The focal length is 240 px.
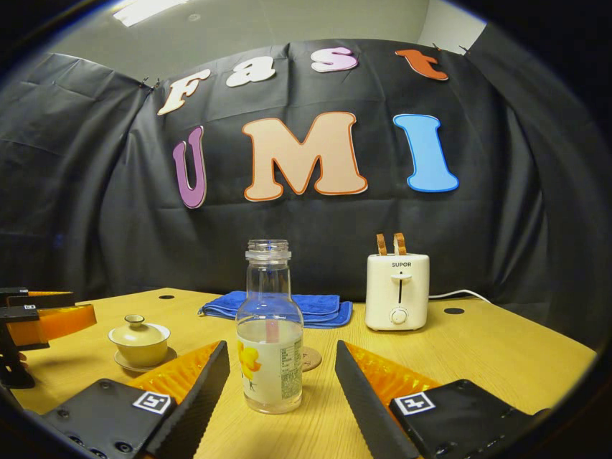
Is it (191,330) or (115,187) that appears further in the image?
(115,187)

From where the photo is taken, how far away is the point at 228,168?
2.412 feet

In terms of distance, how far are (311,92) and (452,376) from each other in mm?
923

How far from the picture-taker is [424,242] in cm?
58.3

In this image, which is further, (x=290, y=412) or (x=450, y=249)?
(x=450, y=249)

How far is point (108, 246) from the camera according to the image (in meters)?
0.802

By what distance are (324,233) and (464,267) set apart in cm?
44.2

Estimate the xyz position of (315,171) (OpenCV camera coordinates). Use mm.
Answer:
(30, -197, 661)

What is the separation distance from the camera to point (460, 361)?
22.3 cm

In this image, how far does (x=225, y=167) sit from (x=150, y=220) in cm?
44.4

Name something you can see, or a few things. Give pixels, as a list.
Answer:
- uncapped water bottle (269, 333)

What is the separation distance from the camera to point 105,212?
0.827m

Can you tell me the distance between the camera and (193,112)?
32.04 inches

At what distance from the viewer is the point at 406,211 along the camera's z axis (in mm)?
599

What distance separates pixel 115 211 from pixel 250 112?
84.1 cm

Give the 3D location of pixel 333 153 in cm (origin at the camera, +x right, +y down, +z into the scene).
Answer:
(8.4, -26.0, 64.9)

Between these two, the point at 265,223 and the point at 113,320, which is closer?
the point at 113,320

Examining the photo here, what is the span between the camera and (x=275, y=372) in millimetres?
156
